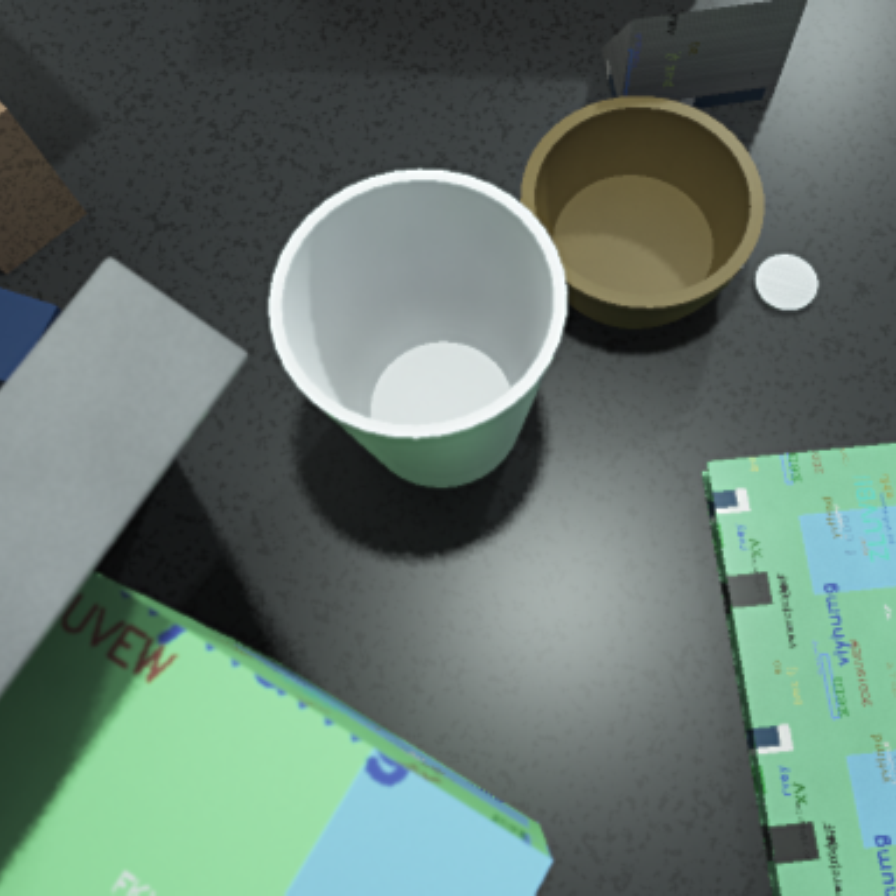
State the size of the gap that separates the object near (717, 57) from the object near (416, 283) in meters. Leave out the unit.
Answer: 0.10
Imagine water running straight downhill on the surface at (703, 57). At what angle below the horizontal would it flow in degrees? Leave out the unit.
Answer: 90
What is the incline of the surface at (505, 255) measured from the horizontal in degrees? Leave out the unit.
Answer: 82
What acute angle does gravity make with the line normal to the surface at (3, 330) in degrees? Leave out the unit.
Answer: 0
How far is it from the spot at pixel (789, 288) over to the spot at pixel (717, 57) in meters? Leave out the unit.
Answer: 0.08
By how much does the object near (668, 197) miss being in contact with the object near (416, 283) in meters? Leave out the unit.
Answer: 0.02
